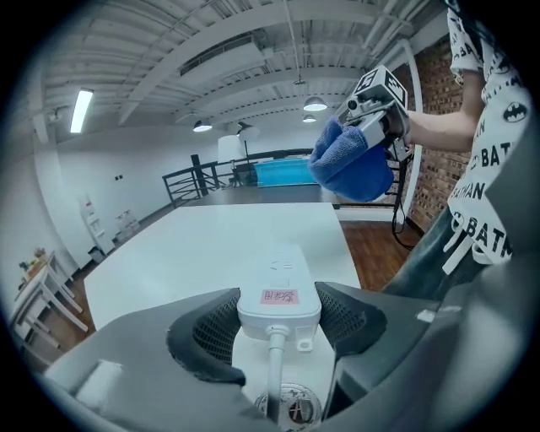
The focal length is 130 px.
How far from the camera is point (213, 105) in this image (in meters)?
3.063

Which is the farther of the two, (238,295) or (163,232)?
(163,232)

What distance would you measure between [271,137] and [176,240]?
17.070 ft

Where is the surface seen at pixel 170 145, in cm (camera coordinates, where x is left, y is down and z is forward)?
(312.0, -219.5, 293.7)

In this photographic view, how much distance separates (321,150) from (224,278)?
0.845 ft

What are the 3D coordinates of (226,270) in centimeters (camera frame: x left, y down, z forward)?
(9.1, 10.4, 23.1)

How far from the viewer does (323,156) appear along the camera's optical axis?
143 millimetres

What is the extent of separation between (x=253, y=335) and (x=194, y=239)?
0.354 meters

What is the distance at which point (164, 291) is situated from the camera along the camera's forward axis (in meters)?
0.184

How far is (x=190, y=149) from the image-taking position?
3609 mm

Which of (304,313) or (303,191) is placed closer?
(304,313)

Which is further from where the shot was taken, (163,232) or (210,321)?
(163,232)

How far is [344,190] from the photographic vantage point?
17.2cm

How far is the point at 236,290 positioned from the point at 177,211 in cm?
72.6

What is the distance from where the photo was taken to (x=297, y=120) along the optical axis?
13.286ft

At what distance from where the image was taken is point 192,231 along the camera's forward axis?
0.387m

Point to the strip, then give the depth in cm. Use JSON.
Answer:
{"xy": [278, 291], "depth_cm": 8.3}

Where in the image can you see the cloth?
[348,165]

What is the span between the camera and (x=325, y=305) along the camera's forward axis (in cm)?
7.3
